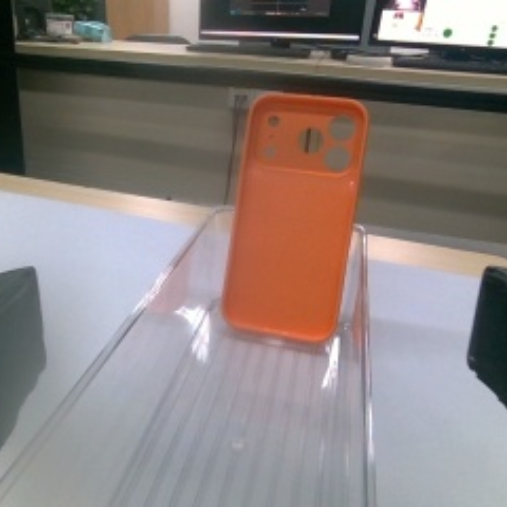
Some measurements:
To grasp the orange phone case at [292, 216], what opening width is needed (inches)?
About 3.0 in.

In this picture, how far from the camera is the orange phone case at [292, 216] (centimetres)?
Looks like 29.6 cm.

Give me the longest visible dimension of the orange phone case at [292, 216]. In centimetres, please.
15.4 cm, roughly.

